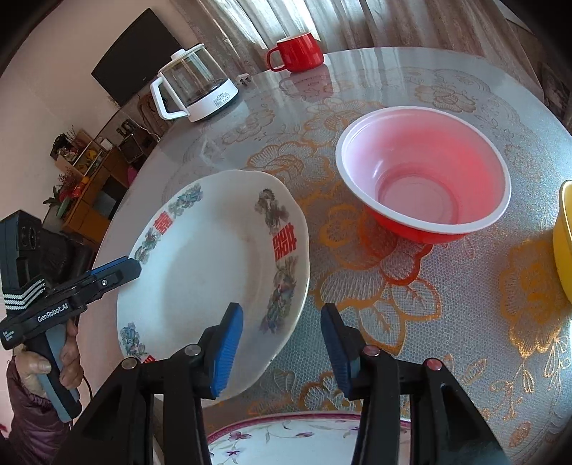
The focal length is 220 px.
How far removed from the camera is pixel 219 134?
33.5cm

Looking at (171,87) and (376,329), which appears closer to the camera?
(376,329)

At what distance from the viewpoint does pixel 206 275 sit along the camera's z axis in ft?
0.640

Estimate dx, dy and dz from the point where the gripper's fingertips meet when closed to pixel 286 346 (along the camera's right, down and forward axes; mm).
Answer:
(3, 30, 12)

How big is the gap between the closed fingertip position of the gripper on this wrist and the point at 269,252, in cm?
5.3

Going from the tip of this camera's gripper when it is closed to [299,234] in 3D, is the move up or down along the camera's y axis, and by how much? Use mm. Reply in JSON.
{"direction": "up", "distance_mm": 46}

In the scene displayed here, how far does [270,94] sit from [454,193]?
36.7cm

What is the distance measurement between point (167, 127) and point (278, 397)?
230.2cm

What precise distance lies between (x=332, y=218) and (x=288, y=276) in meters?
0.068

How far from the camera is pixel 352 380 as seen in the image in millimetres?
66

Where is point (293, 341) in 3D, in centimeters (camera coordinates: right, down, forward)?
(0.9, 6.2, 14.1)

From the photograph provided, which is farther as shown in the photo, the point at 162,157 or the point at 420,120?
the point at 162,157

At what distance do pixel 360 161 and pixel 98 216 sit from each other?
2.618 meters

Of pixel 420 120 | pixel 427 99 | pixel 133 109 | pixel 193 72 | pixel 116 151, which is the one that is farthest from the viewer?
pixel 116 151

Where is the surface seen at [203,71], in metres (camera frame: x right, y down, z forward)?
(-0.164, -0.380, 0.330)

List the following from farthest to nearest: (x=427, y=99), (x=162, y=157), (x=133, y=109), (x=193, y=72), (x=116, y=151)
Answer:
1. (x=116, y=151)
2. (x=133, y=109)
3. (x=162, y=157)
4. (x=193, y=72)
5. (x=427, y=99)

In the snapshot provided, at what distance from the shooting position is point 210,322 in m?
0.169

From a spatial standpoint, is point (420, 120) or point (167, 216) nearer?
point (420, 120)

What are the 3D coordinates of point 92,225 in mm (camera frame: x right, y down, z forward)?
(-1985, -256, 1671)

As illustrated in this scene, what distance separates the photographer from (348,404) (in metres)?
0.107

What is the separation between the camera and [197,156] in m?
0.328

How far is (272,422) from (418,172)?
0.203 m

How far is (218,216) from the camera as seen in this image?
0.703 feet

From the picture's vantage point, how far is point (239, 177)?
0.194 meters

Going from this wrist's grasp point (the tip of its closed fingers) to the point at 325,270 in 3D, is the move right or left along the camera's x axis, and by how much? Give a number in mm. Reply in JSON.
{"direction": "right", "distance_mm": 31}

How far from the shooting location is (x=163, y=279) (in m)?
0.210

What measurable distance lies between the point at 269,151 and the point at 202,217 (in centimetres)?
11.2
